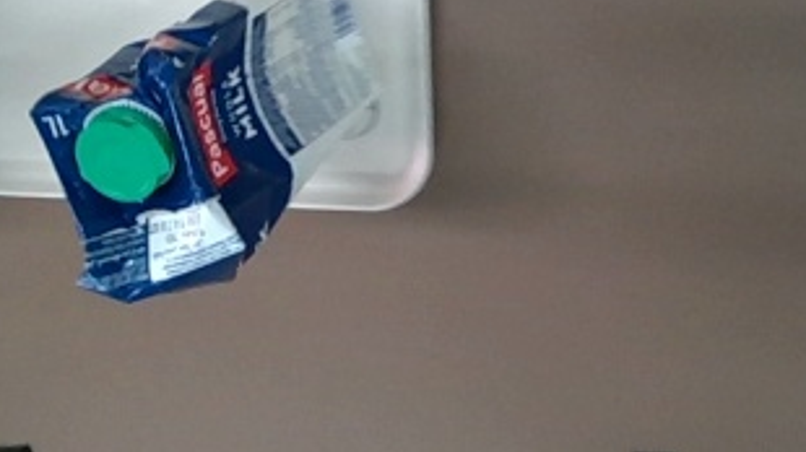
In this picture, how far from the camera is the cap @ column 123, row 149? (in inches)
Roughly 13.7 inches

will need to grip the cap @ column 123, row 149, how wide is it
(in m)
Roughly 0.034 meters

